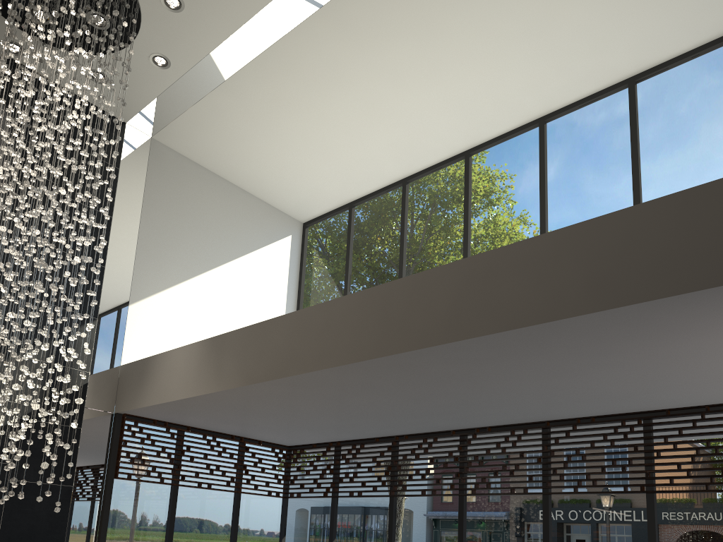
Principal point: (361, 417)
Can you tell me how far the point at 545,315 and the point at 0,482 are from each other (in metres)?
3.76

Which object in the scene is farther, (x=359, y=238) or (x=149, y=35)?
(x=359, y=238)

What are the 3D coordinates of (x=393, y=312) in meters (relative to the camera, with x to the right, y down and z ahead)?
(0.20, -0.66, 3.83)

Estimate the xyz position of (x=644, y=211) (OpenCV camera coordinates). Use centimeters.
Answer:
(134, -97, 288)

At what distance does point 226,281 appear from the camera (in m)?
7.34

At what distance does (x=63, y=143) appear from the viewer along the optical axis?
17.6 ft

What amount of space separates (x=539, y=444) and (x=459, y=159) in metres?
3.43

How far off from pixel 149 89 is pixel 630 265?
527 cm

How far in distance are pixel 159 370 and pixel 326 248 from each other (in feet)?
10.8

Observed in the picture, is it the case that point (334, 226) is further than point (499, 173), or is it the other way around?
point (334, 226)

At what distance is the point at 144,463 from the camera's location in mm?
6195

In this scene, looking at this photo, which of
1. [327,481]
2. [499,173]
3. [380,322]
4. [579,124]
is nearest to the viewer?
[380,322]

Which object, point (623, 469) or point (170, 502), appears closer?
point (623, 469)

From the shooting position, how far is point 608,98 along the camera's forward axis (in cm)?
569

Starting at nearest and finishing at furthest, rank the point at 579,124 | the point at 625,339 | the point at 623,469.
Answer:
1. the point at 625,339
2. the point at 623,469
3. the point at 579,124

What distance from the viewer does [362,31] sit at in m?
5.21

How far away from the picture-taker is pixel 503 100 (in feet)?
19.5

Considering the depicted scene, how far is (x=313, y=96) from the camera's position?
19.7ft

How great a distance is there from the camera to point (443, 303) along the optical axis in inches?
141

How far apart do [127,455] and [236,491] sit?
1366 millimetres

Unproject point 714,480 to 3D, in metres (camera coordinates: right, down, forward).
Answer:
(2.63, 0.47, 4.53)

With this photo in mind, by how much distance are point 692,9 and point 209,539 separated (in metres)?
6.63

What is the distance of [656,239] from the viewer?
9.24 feet
